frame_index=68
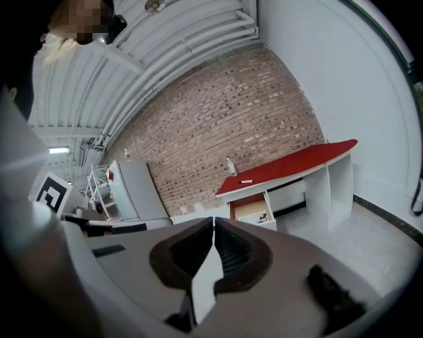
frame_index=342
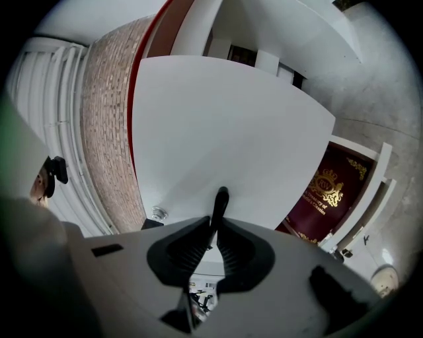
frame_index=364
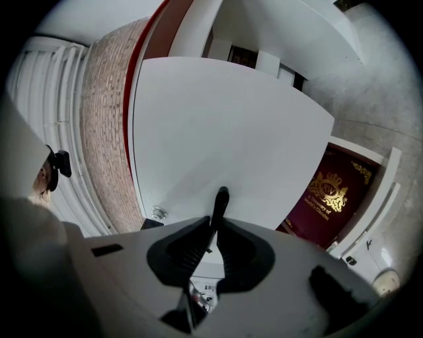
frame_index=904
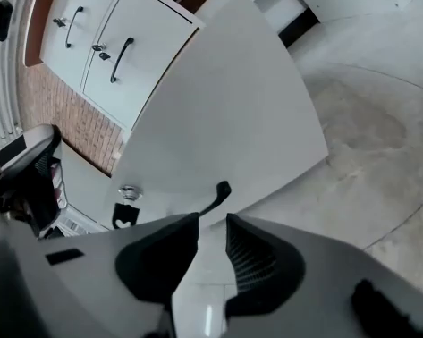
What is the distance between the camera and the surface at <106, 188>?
about 128 cm

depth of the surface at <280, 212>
about 19 cm

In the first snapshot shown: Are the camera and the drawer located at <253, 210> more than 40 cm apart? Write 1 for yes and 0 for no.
1

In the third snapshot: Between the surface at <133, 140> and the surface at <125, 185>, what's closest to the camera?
the surface at <133, 140>

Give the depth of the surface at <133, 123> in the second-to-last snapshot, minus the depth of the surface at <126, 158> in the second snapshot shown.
-74 cm

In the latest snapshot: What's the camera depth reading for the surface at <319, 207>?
about 15 cm

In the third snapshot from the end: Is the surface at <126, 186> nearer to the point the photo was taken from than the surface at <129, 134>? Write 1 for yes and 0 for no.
0

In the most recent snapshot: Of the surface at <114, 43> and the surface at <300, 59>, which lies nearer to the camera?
the surface at <114, 43>

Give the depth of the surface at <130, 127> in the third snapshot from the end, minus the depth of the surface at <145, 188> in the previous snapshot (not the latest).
-4 cm

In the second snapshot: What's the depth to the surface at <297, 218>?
about 20 cm

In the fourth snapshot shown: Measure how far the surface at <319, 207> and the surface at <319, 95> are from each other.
about 24 cm

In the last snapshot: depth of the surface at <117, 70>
about 22 cm

